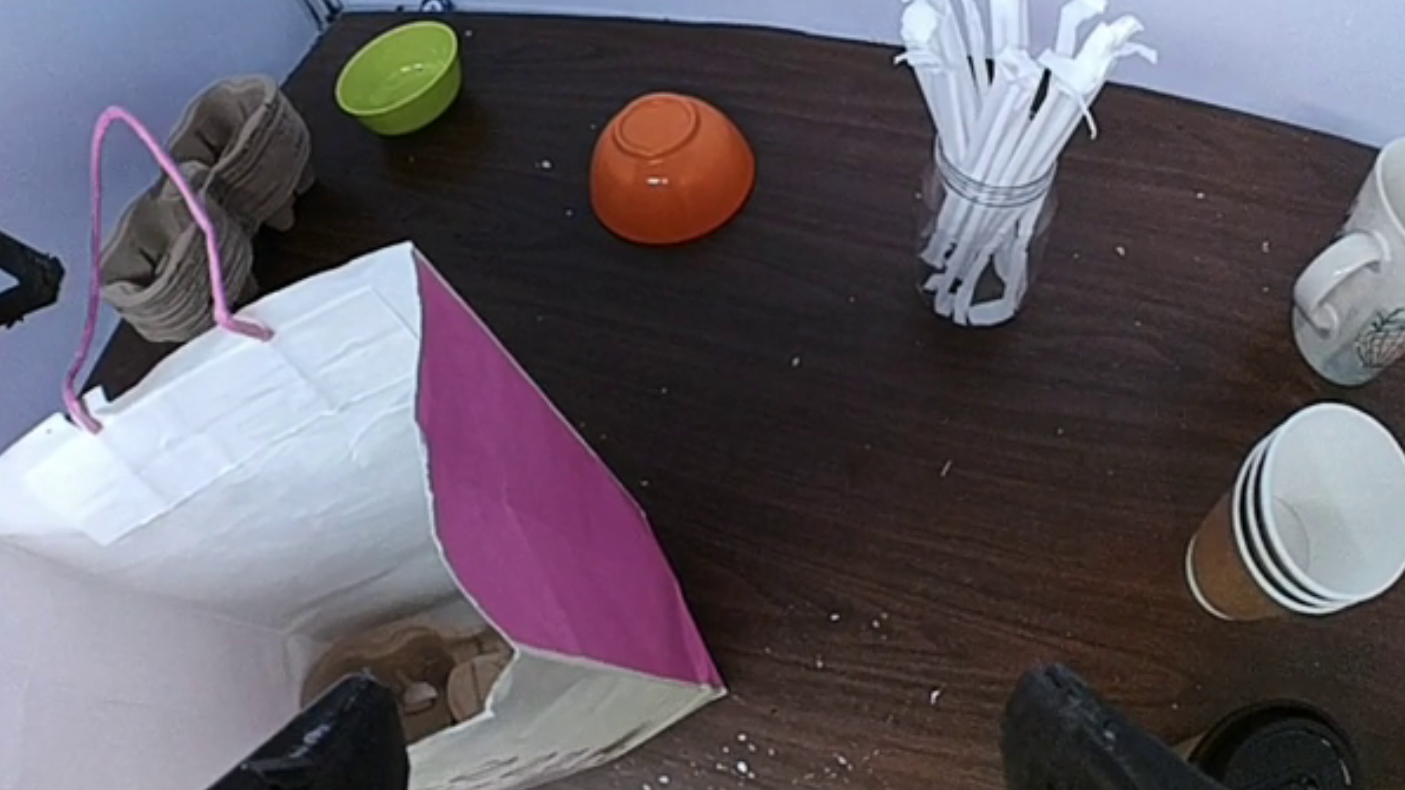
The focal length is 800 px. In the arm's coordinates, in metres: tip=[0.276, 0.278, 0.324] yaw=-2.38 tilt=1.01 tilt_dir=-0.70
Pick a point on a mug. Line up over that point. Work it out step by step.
Mug: at (1363, 303)
Where the gripper would land: (812, 757)
Error right in the image: about 0.330 m
Error up in the image: about 0.171 m
Image right, in the arm's axes = (cos(yaw), sin(yaw)) = (cos(-2.38), sin(-2.38)) = (-0.724, -0.690)
Image up, in the arm's axes = (-sin(yaw), cos(yaw)) = (0.690, -0.724)
Move = error right * image right + error up * image up = 0.330 * (-0.724, -0.690) + 0.171 * (0.690, -0.724) = (-0.121, -0.352) m
Goal = tip + move = (0.276, 0.278) + (-0.121, -0.352) = (0.155, -0.074) m
Distance to move = sqrt((-0.121)^2 + (-0.352)^2) = 0.372 m
Lined up before the move (within 0.02 m)? 0.372 >= 0.02, so no
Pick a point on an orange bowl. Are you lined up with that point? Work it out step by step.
Orange bowl: at (670, 168)
Where the gripper would land: (812, 757)
Error right in the image: about -0.058 m
Error up in the image: about 0.346 m
Image right, in the arm's axes = (cos(yaw), sin(yaw)) = (cos(-2.38), sin(-2.38)) = (-0.724, -0.690)
Image up, in the arm's axes = (-sin(yaw), cos(yaw)) = (0.690, -0.724)
Move = error right * image right + error up * image up = -0.058 * (-0.724, -0.690) + 0.346 * (0.690, -0.724) = (0.281, -0.210) m
Goal = tip + move = (0.276, 0.278) + (0.281, -0.210) = (0.557, 0.068) m
Distance to move = sqrt(0.281^2 + (-0.210)^2) = 0.351 m
Lined up (within 0.02 m)? 0.351 >= 0.02, so no
